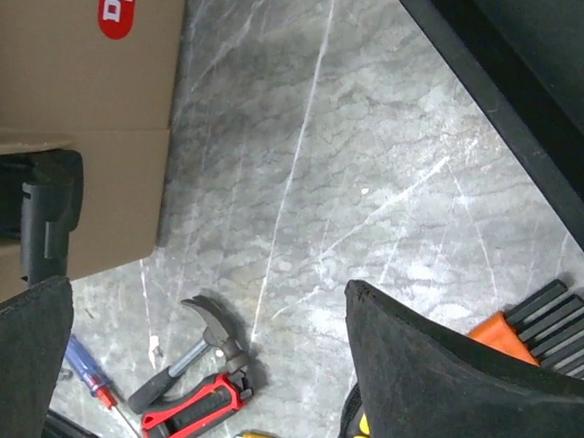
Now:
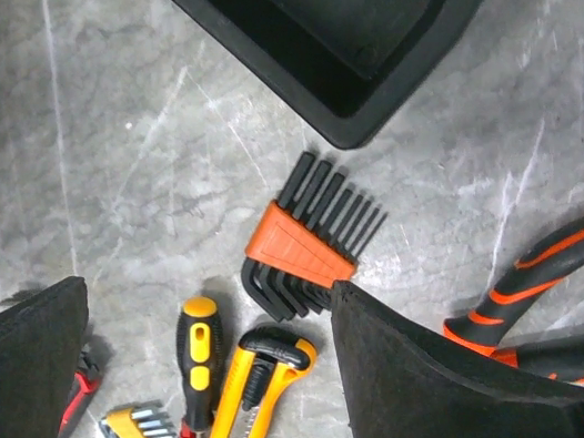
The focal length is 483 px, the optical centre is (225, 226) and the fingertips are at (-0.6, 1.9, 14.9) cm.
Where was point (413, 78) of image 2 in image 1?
out of view
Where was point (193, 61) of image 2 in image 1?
[458, 154]
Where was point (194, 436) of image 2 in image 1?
out of view
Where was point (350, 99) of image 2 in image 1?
out of view
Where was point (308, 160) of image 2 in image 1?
[559, 289]
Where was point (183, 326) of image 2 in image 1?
[360, 395]
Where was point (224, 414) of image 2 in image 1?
out of view
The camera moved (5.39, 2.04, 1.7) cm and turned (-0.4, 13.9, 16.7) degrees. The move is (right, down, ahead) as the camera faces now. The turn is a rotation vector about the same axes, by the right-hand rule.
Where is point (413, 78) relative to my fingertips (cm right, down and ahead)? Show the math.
Match in image 1: out of view, so can't triangulate
Depth ≈ 14.6 cm
Right of the camera = (x - centre x) · depth / focal length = (413 - 225) · 14.6 / 483 = 5.7 cm
Down from the camera = (y - centre y) · depth / focal length = (78 - 226) · 14.6 / 483 = -4.5 cm
Offset = (right, down, depth) - fingertips = (5.7, -4.5, 14.6) - (-0.6, 1.9, 14.9) = (6.3, -6.4, -0.3) cm
Between the fingers? no
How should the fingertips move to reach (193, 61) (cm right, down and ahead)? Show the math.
Match in image 1: (458, 154)
Lens distortion: small
With the camera's turn undone = (458, 154) rotated by (0.4, -13.9, -16.7) degrees = (300, 113)
Parallax in x = 300 - 193 = 107 px
Pixels from centre = 300 - 225 = 75 px
Depth = (focal length · move right - pixels from centre · move ahead) / parallax = (483 · 5.39 - 75 · 1.7) / 107 = (2603.37 - 127.5) / 107 = 2475.87 / 107 = 23.1 cm
Right of the camera = (x - centre x) · depth / focal length = (193 - 225) · 23.1 / 483 = -1.5 cm
Down from the camera = (y - centre y) · depth / focal length = (61 - 226) · 23.1 / 483 = -7.9 cm
Offset = (right, down, depth) - fingertips = (-1.5, -7.9, 23.1) - (-0.6, 1.9, 14.9) = (-0.9, -9.8, 8.2) cm
Between the fingers? no
